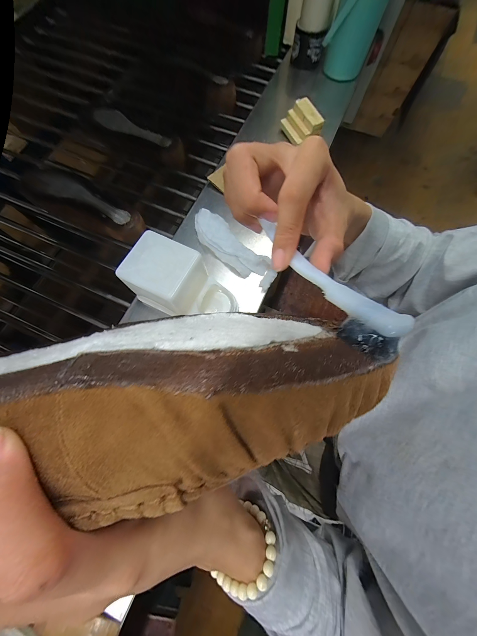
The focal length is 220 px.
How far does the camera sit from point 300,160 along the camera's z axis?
0.460ft

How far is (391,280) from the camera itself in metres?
0.303

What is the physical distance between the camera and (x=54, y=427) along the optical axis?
0.246ft

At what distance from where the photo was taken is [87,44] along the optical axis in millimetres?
818

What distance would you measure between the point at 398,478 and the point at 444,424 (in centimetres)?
5.6

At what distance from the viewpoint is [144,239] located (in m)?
0.357

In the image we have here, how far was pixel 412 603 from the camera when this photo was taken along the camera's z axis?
138mm

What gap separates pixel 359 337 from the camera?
0.319 feet

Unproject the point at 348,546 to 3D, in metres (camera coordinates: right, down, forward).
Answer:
(0.116, 0.240, 0.230)

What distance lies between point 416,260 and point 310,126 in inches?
18.86

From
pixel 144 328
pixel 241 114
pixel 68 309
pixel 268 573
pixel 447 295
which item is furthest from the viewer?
pixel 241 114

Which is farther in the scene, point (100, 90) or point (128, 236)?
point (100, 90)

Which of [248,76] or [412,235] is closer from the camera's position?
[412,235]

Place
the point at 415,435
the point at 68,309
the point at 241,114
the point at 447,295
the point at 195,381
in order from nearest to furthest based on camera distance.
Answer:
the point at 195,381
the point at 415,435
the point at 447,295
the point at 68,309
the point at 241,114

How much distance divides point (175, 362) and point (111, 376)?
23 millimetres

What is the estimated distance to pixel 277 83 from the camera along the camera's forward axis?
67.9 centimetres

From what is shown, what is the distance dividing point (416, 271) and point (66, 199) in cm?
66.6

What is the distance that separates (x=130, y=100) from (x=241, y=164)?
37.94 inches

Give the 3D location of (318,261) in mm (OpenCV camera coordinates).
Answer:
(49, -35, 135)

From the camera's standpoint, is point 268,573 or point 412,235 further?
point 412,235

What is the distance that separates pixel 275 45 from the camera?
2.311ft

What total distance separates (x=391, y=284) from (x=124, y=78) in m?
1.018

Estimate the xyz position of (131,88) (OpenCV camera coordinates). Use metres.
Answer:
(-0.351, -0.750, 0.716)
